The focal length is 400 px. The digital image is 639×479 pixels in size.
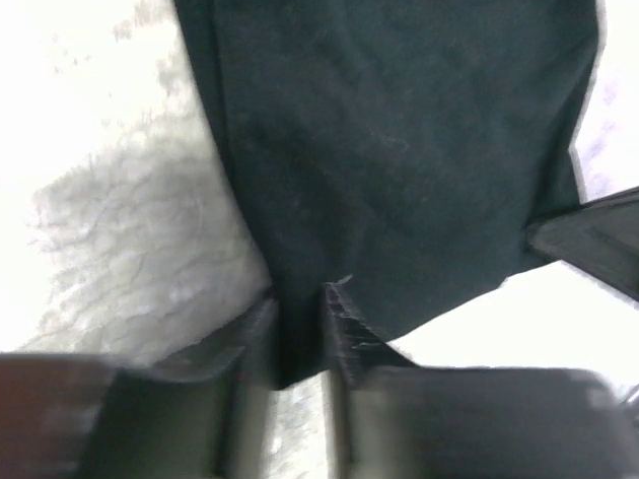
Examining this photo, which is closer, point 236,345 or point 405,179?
point 236,345

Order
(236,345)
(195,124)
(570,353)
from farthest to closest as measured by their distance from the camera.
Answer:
(570,353), (195,124), (236,345)

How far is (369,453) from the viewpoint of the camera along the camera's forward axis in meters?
0.060

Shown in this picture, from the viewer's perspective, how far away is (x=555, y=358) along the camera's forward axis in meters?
0.309

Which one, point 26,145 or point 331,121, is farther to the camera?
point 331,121

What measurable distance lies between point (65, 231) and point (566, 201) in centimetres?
24.7

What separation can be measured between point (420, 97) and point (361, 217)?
0.197 feet

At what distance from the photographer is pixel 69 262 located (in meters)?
0.112

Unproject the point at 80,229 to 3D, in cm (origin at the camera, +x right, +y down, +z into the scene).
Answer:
(-6.9, -0.3, 11.3)

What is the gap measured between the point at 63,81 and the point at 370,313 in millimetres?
137

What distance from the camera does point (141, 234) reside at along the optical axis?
4.82 inches

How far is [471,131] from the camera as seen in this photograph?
0.194 metres

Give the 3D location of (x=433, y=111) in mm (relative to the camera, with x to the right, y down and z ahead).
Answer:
(51, -58, 179)

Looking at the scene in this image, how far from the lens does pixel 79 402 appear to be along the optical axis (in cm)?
3.8

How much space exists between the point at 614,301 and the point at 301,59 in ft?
1.235

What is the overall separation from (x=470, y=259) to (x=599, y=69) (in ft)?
0.620

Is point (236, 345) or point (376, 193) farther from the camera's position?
point (376, 193)

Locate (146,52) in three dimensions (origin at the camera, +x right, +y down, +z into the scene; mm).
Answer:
(-51, -55, 116)

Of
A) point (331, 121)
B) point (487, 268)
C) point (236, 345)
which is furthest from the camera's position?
point (487, 268)

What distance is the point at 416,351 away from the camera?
20.7 cm

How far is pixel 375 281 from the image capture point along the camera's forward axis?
175 mm

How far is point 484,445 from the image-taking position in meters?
0.029

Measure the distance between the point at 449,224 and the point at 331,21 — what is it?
107 mm
